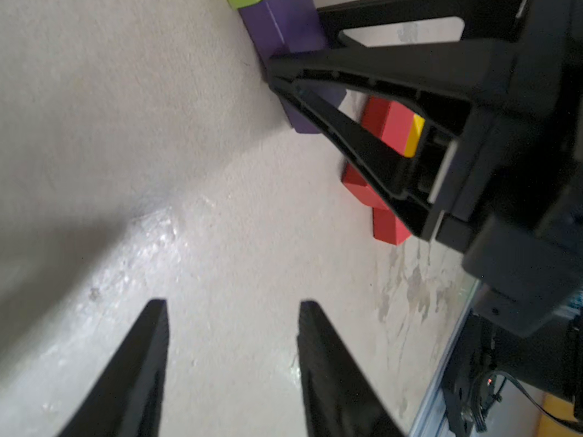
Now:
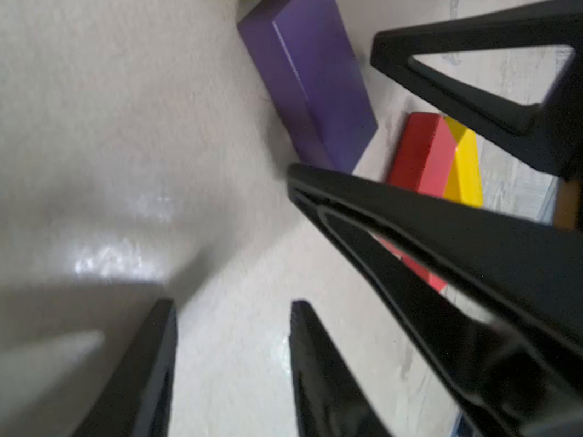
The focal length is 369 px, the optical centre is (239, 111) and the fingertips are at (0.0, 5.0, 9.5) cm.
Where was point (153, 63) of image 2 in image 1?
[158, 29]
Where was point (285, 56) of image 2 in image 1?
[274, 26]
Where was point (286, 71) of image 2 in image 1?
[273, 35]
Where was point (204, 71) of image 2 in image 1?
[197, 38]
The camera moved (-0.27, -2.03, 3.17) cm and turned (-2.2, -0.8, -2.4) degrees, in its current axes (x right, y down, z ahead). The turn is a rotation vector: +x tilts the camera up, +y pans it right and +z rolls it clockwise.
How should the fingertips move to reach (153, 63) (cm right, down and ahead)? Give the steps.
In image 1: (158, 29)
Lens distortion: small
Corrected for the turn = (158, 29) rotated by (2.2, 0.8, 2.4) degrees = (166, 11)
Parallax in y = 11 - 63 = -52 px
Pixels from centre = 11 - 111 = -100 px
Depth = (focal length * move down - pixels from centre * move ahead) / parallax = (369 * (-2.03) - (-100) * 3.17) / (-52) = (-749.07 - (-317)) / (-52) = -432.07 / (-52) = 8.3 cm
Right of the camera = (x - centre x) * depth / focal length = (153 - 239) * 8.3 / 369 = -1.9 cm
Down from the camera = (y - centre y) * depth / focal length = (63 - 111) * 8.3 / 369 = -1.1 cm
Offset = (right, down, depth) - fingertips = (-1.9, -1.1, 8.3) - (0.0, 5.0, 9.5) = (-1.9, -6.1, -1.2) cm
If I closed now, would that point be between the fingertips? no
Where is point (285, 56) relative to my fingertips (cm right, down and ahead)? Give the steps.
In image 1: (274, 26)
Lens distortion: small
Corrected for the turn = (274, 26) rotated by (2.2, 0.8, 2.4) degrees = (283, 12)
Parallax in y = 12 - 56 = -44 px
Pixels from centre = 12 - 111 = -99 px
Depth = (focal length * move down - pixels from centre * move ahead) / parallax = (369 * (-2.03) - (-99) * 3.17) / (-44) = (-749.07 - (-313.83)) / (-44) = -435.24 / (-44) = 9.9 cm
Right of the camera = (x - centre x) * depth / focal length = (285 - 239) * 9.9 / 369 = 1.2 cm
Down from the camera = (y - centre y) * depth / focal length = (56 - 111) * 9.9 / 369 = -1.5 cm
Offset = (right, down, depth) - fingertips = (1.2, -1.5, 9.9) - (0.0, 5.0, 9.5) = (1.2, -6.5, 0.4) cm
If I closed now, would that point be between the fingertips? no
